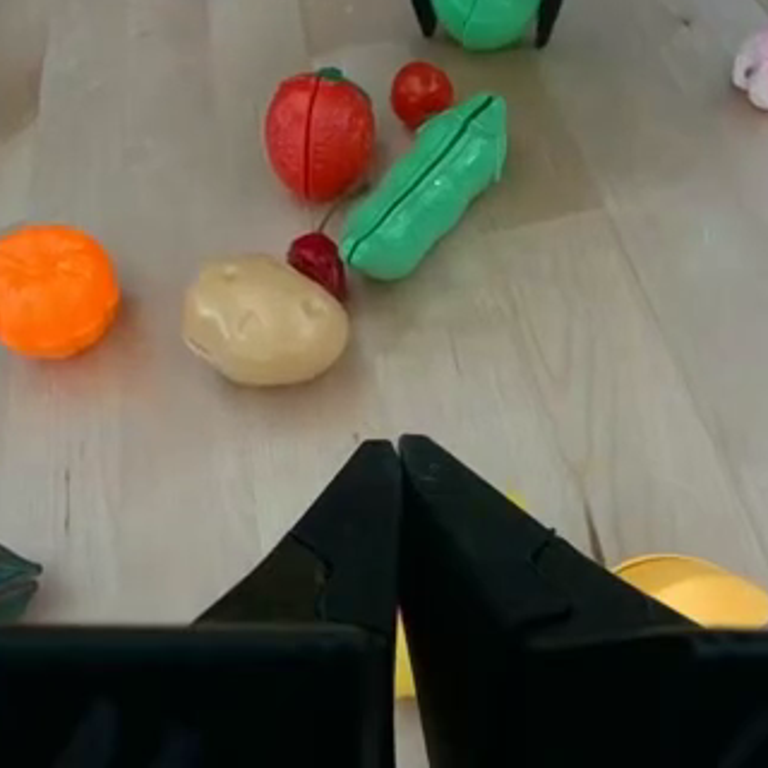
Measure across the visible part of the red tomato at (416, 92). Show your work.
Physical size ≈ 2.4 cm
Endpoints: (395, 108), (444, 73)
Size in pixels = √((444 - 395)² + (108 - 73)²) = 60 px
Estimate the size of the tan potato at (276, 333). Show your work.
Physical size ≈ 5.2 cm
Endpoints: (196, 282), (327, 366)
Size in pixels = √((327 - 196)² + (366 - 282)²) = 156 px
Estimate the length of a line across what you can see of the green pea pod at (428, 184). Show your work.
Physical size ≈ 2.9 cm
Endpoints: (401, 159), (461, 215)
Size in pixels = √((461 - 401)² + (215 - 159)²) = 82 px
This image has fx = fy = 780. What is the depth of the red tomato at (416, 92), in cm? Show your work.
Depth = focal length × physical size / size in pixels = 780 × 2.4 / 60 = 31.2 cm
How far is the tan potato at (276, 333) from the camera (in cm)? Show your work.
Depth = focal length × physical size / size in pixels = 780 × 5.2 / 156 = 26.0 cm
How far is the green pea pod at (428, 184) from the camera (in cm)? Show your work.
Depth = focal length × physical size / size in pixels = 780 × 2.9 / 82 = 27.6 cm
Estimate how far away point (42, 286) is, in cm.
27.3
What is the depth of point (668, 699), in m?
0.037
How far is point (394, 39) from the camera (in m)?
0.359
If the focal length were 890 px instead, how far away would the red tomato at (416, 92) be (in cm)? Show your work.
Depth = focal length × physical size / size in pixels = 890 × 2.4 / 60 = 35.6 cm
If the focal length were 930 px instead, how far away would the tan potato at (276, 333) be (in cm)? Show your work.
Depth = focal length × physical size / size in pixels = 930 × 5.2 / 156 = 31.0 cm
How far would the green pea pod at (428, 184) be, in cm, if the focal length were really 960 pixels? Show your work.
Depth = focal length × physical size / size in pixels = 960 × 2.9 / 82 = 34.0 cm
